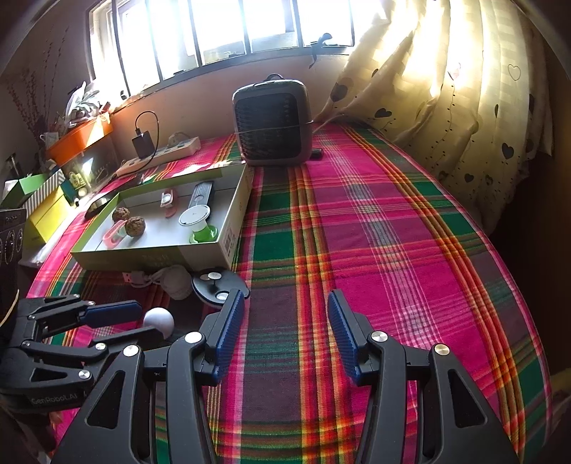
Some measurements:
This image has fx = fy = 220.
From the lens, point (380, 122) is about 46.7 cm away.
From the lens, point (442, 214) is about 20.4 cm away.
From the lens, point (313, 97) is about 48.0 cm away.
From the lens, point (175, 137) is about 47.6 cm away.
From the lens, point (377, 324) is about 13.5 cm away.
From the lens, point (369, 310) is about 14.4 cm away.
